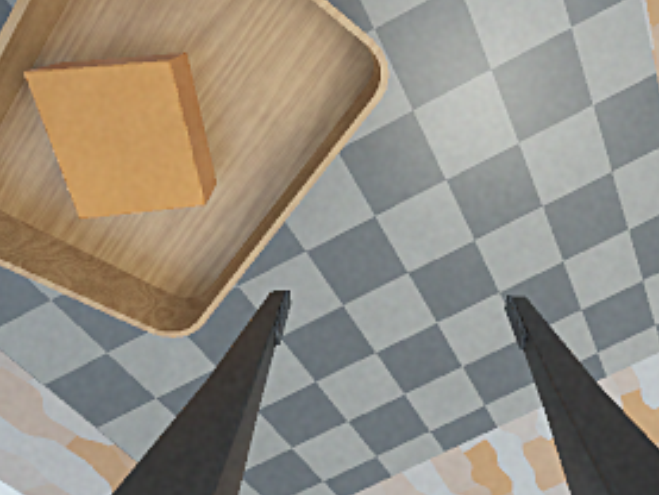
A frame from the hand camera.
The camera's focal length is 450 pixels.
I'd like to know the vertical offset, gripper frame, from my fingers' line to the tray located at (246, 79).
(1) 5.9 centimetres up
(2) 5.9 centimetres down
1
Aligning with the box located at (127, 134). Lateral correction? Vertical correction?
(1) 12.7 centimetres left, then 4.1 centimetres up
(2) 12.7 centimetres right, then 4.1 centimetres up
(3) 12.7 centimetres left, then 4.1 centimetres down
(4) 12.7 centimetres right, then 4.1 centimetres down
1
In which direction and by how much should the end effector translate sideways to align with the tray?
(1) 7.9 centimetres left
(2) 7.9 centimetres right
1
